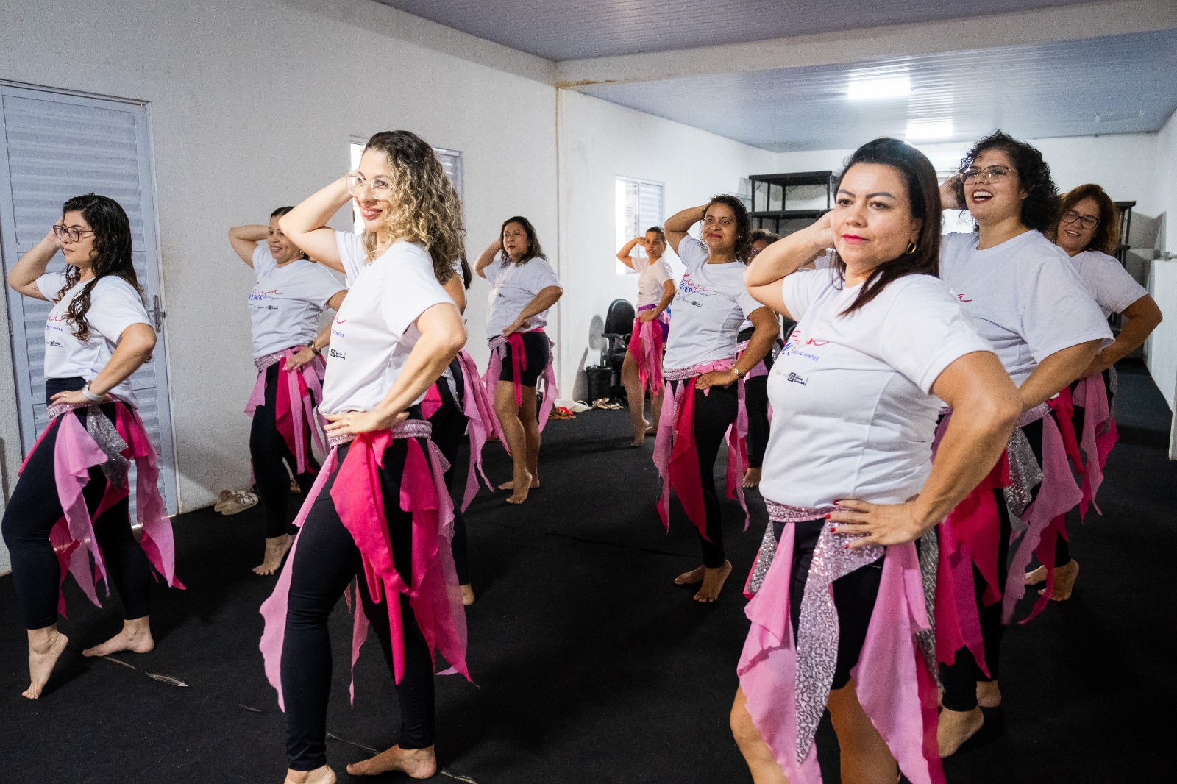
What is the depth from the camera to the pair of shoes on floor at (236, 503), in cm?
461.7
